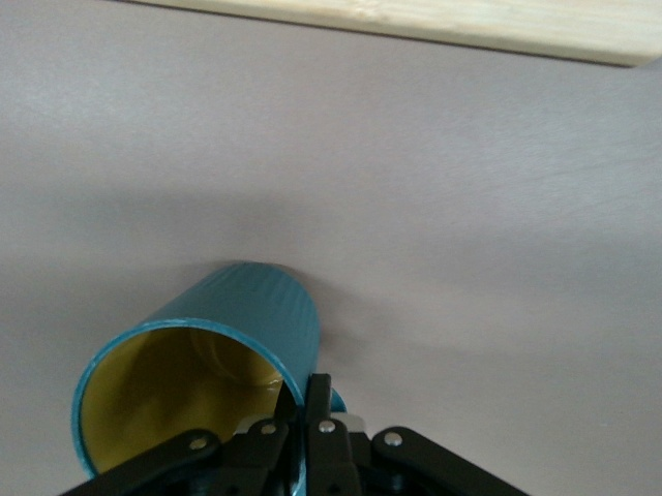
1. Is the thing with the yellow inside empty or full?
Empty
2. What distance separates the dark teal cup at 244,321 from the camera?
Somewhere near 0.143 m.
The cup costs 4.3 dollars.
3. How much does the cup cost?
4.3 dollars
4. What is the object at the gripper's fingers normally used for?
It is normally used for holding drinks.
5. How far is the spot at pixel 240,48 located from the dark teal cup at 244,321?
approx 0.145 m
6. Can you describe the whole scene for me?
A blue cup with a yellow inside is at the black fingers of a gripper, with its opening facing toward the camera. The surface behind it is plain and pale grey. A piece of light-coloured wood runs along the top edge of the view.
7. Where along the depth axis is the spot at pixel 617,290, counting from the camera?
It's about 0.222 m away.
